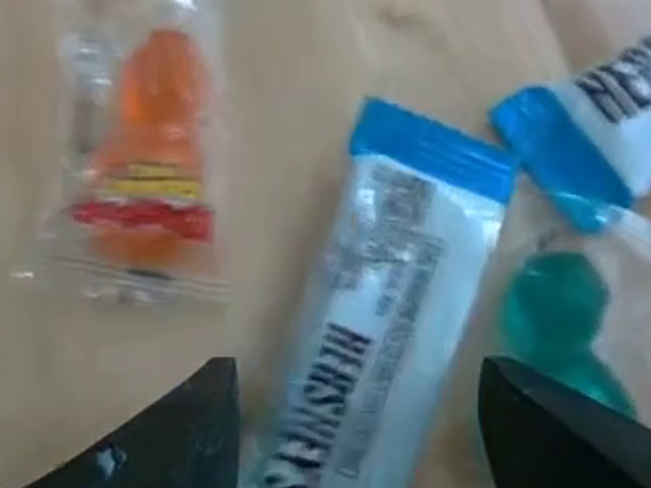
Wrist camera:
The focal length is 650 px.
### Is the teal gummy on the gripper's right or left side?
Right

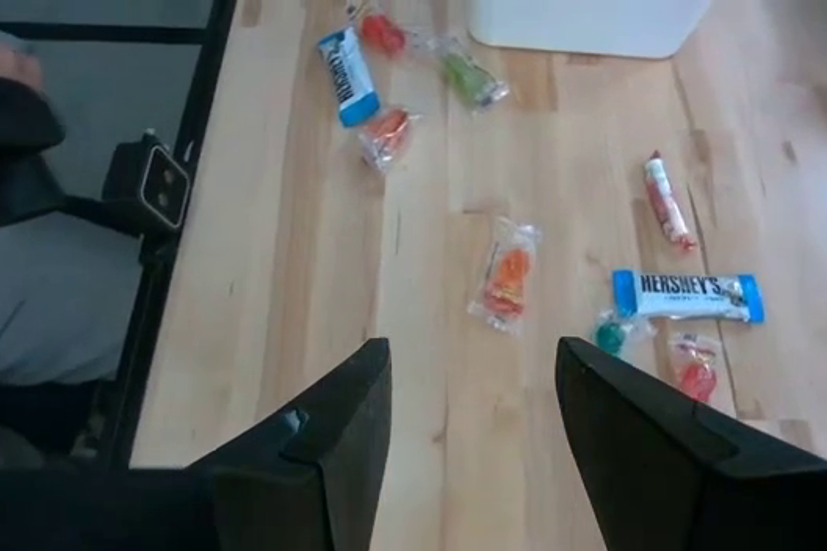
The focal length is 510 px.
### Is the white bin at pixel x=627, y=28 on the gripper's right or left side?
Right

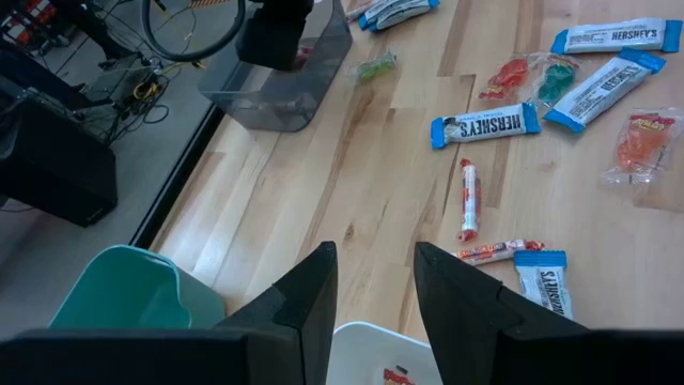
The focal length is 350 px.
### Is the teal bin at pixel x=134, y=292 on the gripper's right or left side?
Left

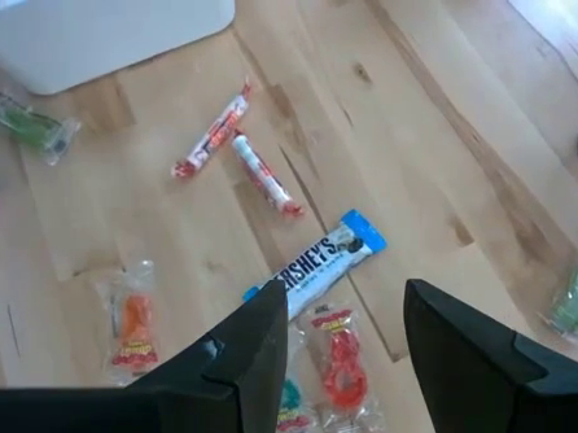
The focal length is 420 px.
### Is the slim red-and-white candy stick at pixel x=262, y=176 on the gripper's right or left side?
Left

